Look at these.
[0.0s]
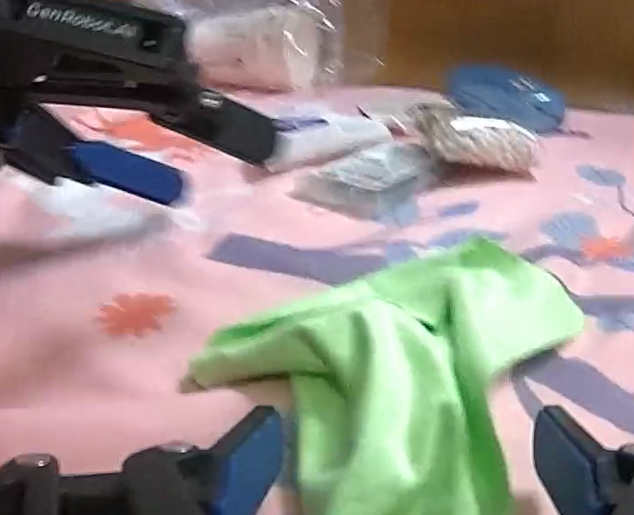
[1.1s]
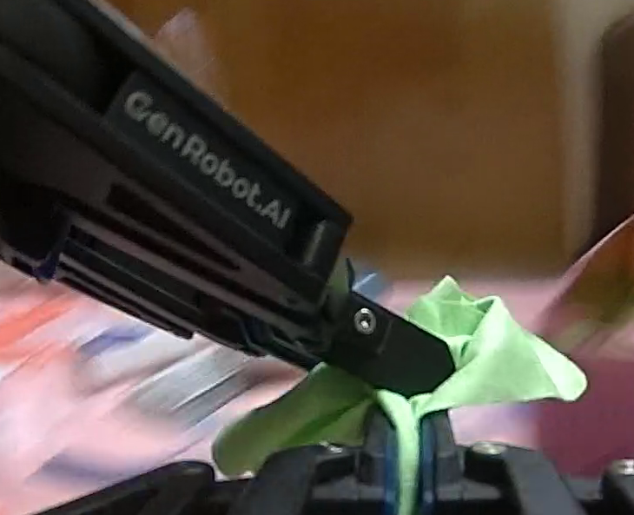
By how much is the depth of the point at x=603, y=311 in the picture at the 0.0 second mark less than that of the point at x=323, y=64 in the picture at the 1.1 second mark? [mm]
372 mm
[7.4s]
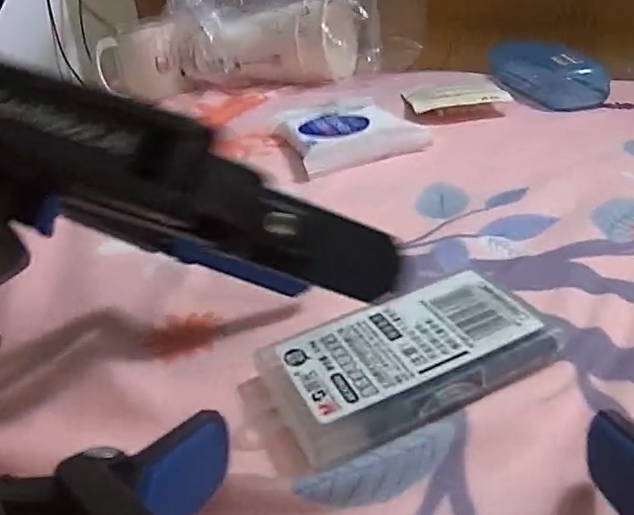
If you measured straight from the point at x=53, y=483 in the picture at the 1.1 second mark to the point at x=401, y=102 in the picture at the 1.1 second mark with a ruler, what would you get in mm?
around 415 mm
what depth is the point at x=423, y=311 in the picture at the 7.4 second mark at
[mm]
around 179 mm
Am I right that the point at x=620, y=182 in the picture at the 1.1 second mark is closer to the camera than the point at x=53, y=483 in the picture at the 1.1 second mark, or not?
no
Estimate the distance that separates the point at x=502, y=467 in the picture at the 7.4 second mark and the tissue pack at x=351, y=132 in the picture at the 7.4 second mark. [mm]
around 245 mm
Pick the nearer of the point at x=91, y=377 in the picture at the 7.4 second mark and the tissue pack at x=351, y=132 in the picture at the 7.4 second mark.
the point at x=91, y=377 in the picture at the 7.4 second mark
